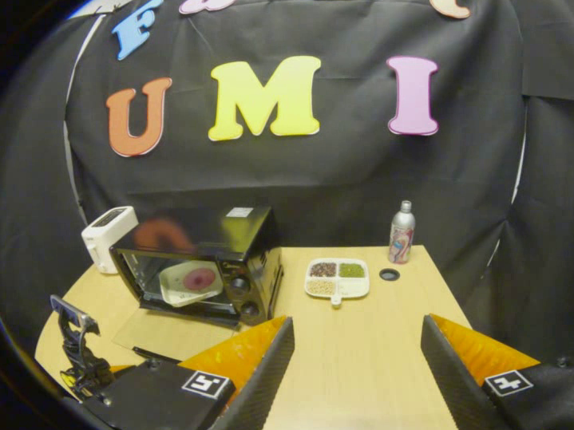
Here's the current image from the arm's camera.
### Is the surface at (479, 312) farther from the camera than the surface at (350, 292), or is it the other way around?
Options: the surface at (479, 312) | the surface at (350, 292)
the surface at (479, 312)

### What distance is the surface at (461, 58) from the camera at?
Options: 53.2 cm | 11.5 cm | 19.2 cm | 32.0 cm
53.2 cm

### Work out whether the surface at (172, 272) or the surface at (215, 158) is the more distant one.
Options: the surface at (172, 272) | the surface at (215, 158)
the surface at (215, 158)

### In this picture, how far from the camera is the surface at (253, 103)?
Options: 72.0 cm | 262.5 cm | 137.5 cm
72.0 cm

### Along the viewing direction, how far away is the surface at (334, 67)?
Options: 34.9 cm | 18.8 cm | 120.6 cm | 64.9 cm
64.9 cm

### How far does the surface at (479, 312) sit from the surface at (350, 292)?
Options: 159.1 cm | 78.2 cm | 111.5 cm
78.2 cm

